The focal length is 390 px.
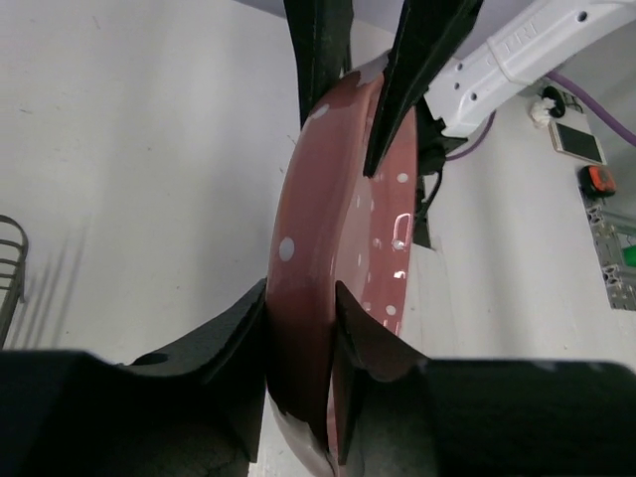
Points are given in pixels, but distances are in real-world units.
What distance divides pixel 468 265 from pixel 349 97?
19.95 inches

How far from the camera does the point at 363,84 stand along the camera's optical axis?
0.419ft

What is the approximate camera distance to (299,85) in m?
0.140

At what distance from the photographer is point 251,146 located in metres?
0.494

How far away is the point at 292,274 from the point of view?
0.370 feet

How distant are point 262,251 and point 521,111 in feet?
2.076

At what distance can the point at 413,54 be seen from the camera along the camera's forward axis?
0.394 ft

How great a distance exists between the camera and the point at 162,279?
0.397 meters

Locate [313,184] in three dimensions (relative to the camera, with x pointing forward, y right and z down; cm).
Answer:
(11.9, -0.1, -1.7)

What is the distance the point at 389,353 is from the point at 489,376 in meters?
0.049

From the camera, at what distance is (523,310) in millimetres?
590

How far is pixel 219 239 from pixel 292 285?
340mm

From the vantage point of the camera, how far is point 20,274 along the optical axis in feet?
1.128

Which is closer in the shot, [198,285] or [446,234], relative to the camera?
[198,285]

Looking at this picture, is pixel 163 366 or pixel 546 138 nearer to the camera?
pixel 163 366

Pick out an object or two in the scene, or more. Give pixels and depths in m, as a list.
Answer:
- plate (327, 199): 0.114 m

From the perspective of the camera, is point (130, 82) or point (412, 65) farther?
point (130, 82)

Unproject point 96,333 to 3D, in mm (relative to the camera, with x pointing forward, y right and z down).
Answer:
(358, -204, 86)
